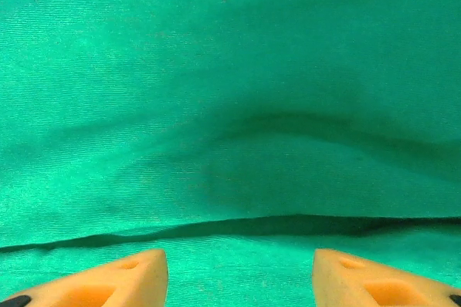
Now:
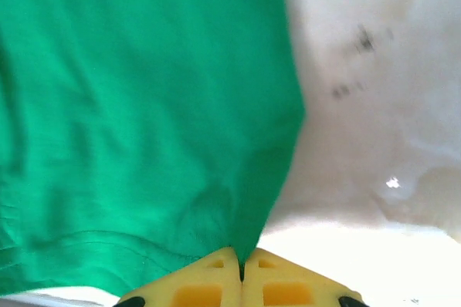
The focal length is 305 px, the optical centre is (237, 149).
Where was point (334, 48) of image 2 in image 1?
out of view
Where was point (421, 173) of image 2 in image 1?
out of view
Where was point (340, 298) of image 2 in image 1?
on the gripper
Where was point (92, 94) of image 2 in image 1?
out of view
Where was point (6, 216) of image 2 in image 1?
out of view
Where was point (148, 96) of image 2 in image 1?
out of view
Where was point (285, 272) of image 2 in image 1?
on the gripper
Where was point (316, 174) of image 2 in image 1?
out of view
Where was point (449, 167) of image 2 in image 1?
out of view
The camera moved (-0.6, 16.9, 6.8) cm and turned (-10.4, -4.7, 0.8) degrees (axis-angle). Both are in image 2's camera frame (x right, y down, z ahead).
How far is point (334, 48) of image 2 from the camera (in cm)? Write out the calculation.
Match in image 1: out of view, so can't triangulate
Depth: about 9.9 cm
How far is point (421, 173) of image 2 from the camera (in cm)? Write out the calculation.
Match in image 1: out of view, so can't triangulate
Depth: about 10.3 cm
